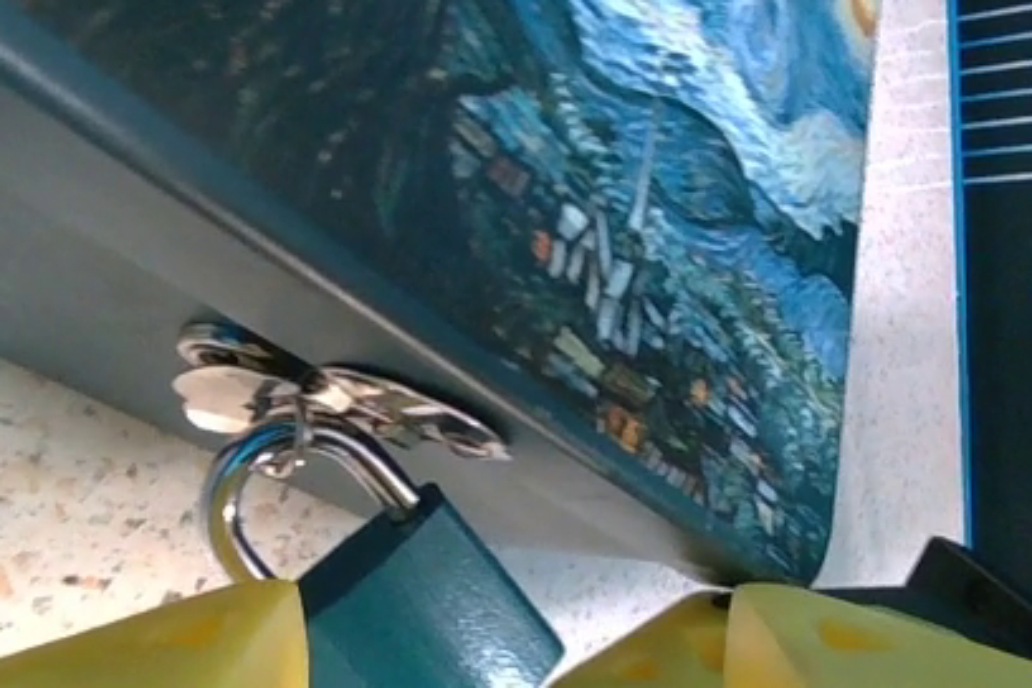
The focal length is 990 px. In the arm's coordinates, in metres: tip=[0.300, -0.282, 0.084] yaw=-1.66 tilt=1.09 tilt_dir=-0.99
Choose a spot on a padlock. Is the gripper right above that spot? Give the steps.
Padlock: pixel (431, 646)
Going straight down, the gripper lands at: (408, 614)
Offset right in the picture: about 0.002 m
Offset up in the picture: about -0.004 m
Picture right, in the arm's axes = (cos(yaw), sin(yaw)) = (cos(-1.66), sin(-1.66)) = (-0.089, -0.996)
Picture up, in the arm's axes = (-sin(yaw), cos(yaw)) = (0.996, -0.089)
Move = offset right * picture right + offset up * picture up = 0.002 * (-0.089, -0.996) + (-0.004) * (0.996, -0.089) = (-0.004, -0.002) m
Target = tip + move = (0.300, -0.282) + (-0.004, -0.002) = (0.296, -0.284) m
Distance to move = sqrt((-0.004)^2 + (-0.002)^2) = 0.004 m
Lined up (within 0.02 m)? 0.004 < 0.02, so yes
